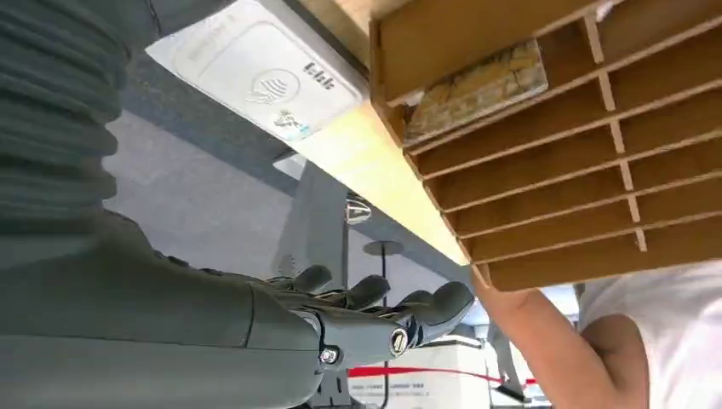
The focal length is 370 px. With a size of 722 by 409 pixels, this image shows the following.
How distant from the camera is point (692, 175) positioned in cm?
18.6

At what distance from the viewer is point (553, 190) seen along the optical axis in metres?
0.222

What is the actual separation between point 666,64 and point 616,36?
3.0 centimetres

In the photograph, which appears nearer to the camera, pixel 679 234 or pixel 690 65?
pixel 690 65

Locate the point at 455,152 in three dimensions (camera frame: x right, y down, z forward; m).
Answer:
(0.054, -0.031, 0.211)

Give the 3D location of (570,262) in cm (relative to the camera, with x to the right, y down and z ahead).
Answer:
(14.2, 3.8, 24.8)

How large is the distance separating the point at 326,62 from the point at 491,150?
0.109m

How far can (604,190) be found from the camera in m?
0.206

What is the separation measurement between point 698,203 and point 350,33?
223 mm

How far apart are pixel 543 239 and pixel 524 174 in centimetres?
5.3

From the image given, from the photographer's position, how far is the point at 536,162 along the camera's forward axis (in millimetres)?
210

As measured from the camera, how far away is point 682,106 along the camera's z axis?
17.9cm

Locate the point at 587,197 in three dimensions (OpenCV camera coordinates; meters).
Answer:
(0.130, -0.006, 0.210)

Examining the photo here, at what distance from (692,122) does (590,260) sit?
0.102 metres

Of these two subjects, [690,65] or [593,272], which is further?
[593,272]

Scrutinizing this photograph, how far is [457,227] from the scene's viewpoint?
0.817ft

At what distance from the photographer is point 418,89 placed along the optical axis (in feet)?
0.610

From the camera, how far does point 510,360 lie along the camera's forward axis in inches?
119.34

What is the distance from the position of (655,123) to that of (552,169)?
0.051 metres

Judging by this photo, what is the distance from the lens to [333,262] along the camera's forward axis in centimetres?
143.8
